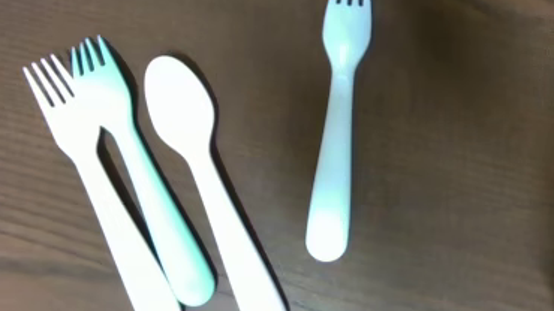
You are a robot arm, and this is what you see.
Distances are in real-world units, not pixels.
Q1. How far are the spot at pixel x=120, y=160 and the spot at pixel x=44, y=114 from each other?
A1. 5.2 cm

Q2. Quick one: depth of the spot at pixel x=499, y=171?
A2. 25.2 cm

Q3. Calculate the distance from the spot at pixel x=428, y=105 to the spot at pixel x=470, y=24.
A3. 5.3 cm

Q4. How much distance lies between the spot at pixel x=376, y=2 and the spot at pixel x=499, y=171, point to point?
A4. 11.7 cm

